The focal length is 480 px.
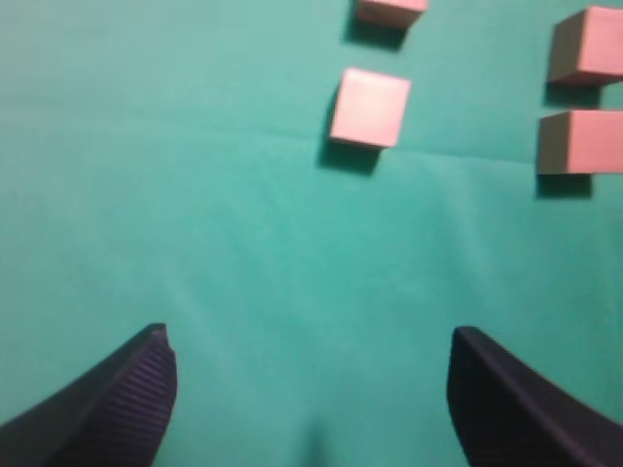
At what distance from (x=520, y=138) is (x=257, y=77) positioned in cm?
14.1

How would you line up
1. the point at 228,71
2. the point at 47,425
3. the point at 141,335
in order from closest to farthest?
the point at 47,425 < the point at 141,335 < the point at 228,71

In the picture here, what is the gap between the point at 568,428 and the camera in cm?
7.5

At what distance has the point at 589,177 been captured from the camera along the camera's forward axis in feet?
0.840

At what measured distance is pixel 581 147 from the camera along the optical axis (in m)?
0.227

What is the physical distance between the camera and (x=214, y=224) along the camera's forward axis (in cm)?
25.1

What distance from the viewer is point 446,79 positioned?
0.818 feet

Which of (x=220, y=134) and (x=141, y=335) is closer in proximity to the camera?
(x=141, y=335)

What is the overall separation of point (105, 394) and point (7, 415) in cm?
23.0

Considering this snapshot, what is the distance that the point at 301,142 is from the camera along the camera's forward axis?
24.9cm

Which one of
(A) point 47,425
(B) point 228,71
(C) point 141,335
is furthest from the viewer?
(B) point 228,71

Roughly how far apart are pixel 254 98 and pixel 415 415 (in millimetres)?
192

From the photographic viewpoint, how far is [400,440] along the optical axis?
0.266m

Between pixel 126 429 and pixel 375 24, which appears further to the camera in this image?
pixel 375 24

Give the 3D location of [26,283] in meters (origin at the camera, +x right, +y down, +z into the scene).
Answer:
(-0.147, 0.035, 0.247)

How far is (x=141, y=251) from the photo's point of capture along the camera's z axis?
251mm

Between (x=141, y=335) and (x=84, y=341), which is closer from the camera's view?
(x=141, y=335)

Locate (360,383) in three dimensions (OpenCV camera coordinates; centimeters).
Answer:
(2.6, 9.2, 26.3)

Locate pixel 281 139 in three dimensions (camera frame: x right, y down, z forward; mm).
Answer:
(-17, -40, 248)

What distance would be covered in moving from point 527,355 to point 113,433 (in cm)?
23.8

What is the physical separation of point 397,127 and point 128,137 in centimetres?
13.6

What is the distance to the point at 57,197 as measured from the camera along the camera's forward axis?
0.245m

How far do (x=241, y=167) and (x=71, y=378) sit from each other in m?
0.143
